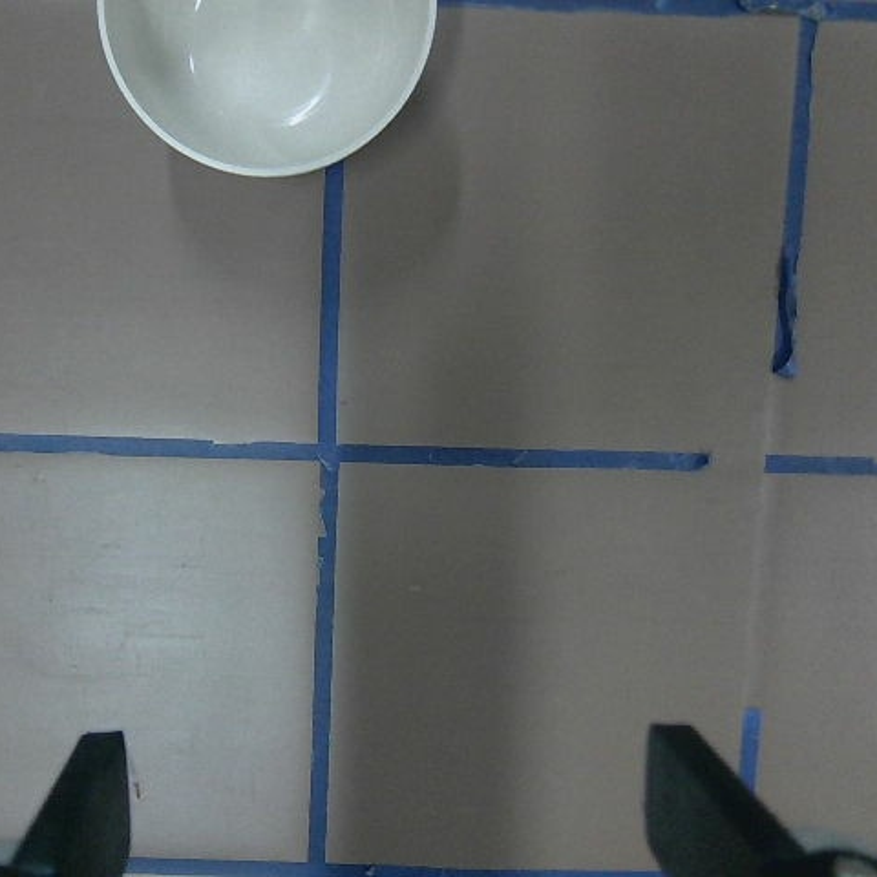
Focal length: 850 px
Suppose you drive the end effector forward by 5 inches. Would you still come up short of the bowl at (256,86)?
=> yes
how much to move the arm left or right and up or down so it lines up with the bowl at (256,86)
Answer in a sentence.
=> Before approaching the bowl at (256,86), the arm must first move 1.8 inches to the left and 8.2 inches up.
